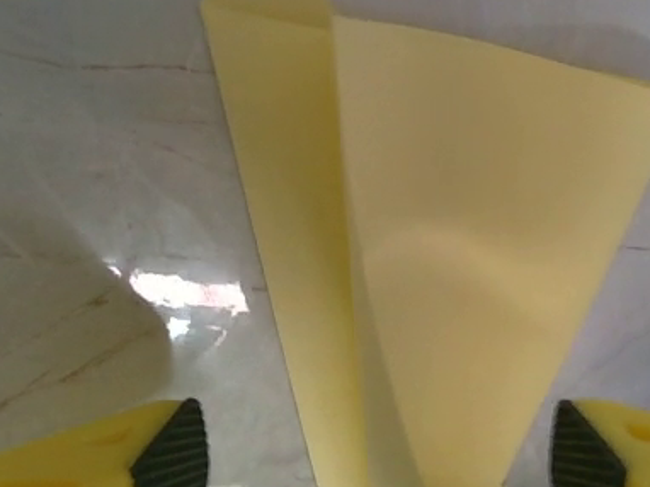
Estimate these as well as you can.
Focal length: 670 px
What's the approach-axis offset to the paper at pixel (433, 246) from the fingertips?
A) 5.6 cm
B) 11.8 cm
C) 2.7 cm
C) 2.7 cm

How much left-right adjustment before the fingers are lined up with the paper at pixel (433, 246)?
Right 0.9 cm

